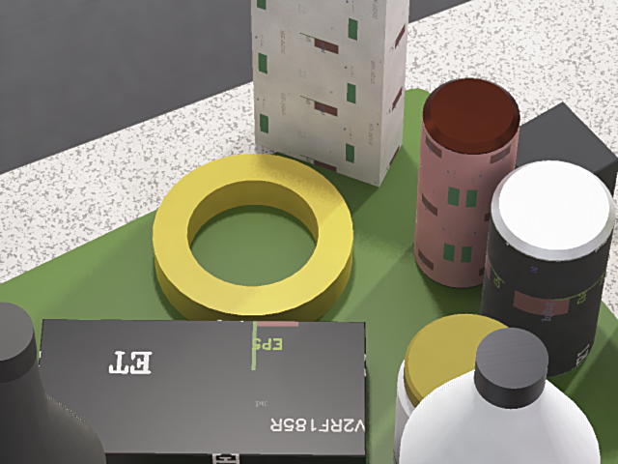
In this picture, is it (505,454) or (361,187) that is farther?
(361,187)

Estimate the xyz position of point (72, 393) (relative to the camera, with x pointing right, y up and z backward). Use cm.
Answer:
(-12.8, -8.8, -130.9)

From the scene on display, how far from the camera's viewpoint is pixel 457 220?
1339mm

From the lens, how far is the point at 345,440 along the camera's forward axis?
129.2 cm

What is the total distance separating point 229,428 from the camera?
1.296 m

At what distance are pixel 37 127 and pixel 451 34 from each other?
20.71 inches

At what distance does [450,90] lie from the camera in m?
1.310

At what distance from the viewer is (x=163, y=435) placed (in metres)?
1.293

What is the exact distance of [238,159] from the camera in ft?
4.661

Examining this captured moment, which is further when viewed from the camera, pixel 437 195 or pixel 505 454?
pixel 437 195

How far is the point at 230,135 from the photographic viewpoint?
1462 mm

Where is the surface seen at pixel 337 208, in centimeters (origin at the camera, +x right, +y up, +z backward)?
(1.7, 1.4, -140.0)

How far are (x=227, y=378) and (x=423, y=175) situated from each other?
6.12 inches

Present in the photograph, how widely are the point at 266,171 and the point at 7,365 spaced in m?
0.426

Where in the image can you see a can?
[462, 176]

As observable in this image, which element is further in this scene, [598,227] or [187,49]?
[187,49]

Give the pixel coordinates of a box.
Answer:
[212, 389]

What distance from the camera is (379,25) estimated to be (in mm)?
1322

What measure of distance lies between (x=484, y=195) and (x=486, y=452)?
12.84 inches
